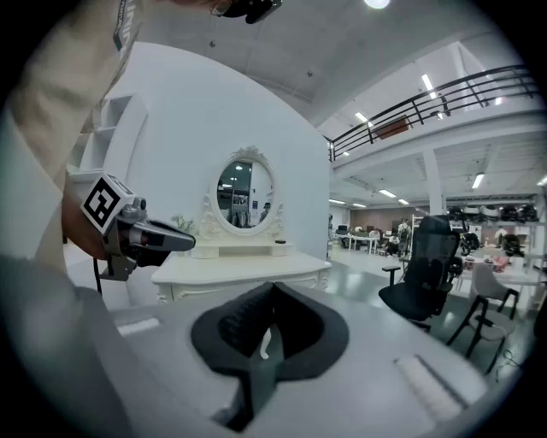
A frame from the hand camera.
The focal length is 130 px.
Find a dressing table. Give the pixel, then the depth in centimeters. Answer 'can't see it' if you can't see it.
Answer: [243, 267], 69 cm
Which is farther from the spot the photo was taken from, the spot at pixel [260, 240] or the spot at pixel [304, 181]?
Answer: The spot at pixel [304, 181]
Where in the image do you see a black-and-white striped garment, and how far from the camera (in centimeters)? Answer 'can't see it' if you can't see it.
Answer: can't see it
